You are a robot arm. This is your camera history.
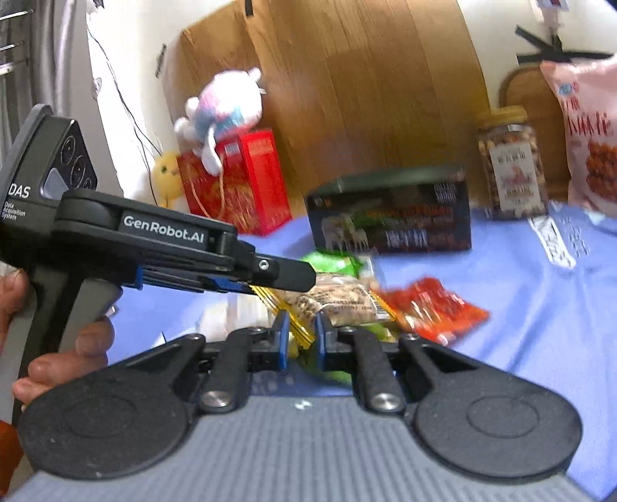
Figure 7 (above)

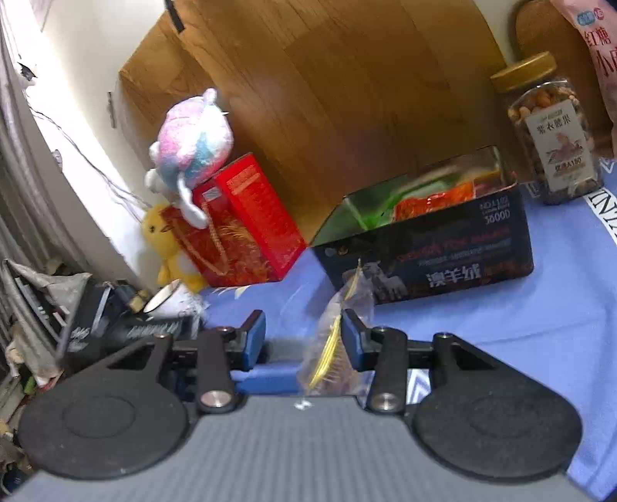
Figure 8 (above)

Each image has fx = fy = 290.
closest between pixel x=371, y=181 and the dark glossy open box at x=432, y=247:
The dark glossy open box at x=432, y=247
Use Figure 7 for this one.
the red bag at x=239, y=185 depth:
50.5cm
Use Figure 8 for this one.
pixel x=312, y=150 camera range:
42.8cm
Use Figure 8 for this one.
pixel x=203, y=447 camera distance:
4.2cm
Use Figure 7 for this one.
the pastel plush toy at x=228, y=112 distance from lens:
44.3cm
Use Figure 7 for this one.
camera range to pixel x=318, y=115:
50.0cm
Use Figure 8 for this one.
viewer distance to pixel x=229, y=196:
39.9cm
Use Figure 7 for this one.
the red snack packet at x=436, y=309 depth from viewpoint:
20.4cm
